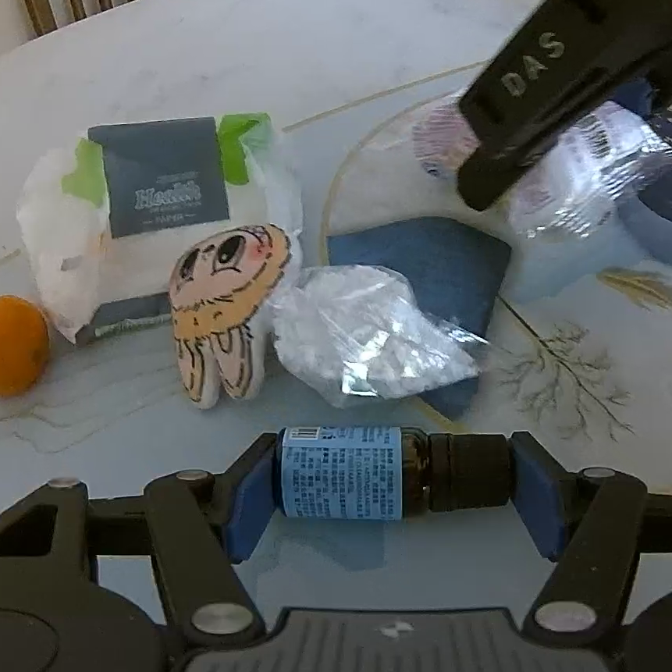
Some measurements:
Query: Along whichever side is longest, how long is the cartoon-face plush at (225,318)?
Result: Approximately 0.058 metres.
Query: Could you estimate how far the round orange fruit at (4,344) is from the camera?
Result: Approximately 0.164 metres.
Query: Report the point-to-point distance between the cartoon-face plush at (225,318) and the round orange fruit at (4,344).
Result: Approximately 0.082 metres.
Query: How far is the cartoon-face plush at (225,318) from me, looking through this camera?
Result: Approximately 0.165 metres.
